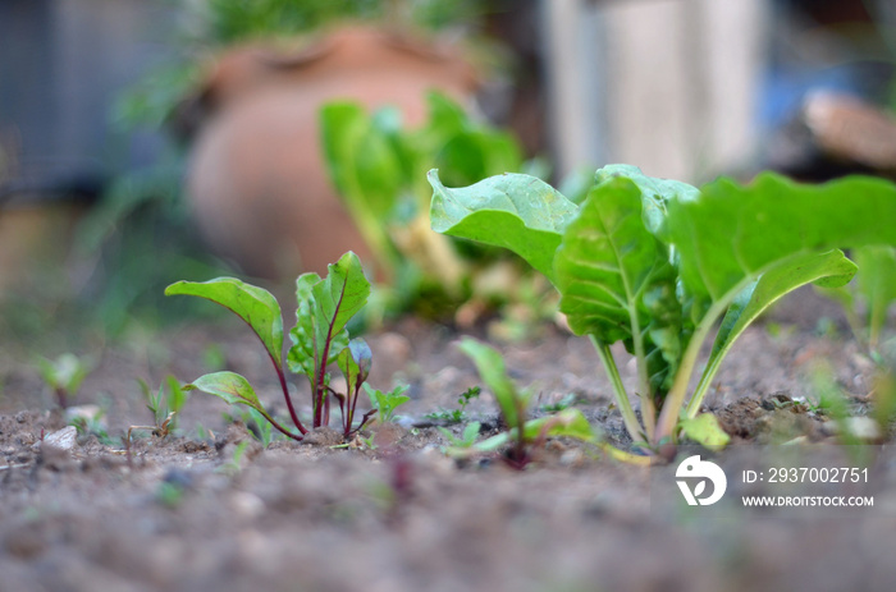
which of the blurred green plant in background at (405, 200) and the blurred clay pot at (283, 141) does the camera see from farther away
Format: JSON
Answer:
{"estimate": "blurred clay pot"}
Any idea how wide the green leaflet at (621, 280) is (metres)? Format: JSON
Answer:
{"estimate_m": 0.050}
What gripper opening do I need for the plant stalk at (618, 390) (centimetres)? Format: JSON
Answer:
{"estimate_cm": 0.6}
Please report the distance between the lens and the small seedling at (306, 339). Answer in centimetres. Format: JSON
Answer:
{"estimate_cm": 58.3}
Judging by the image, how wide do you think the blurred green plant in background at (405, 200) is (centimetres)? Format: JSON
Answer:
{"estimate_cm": 15.4}
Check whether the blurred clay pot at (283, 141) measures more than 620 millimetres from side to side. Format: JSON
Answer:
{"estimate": false}
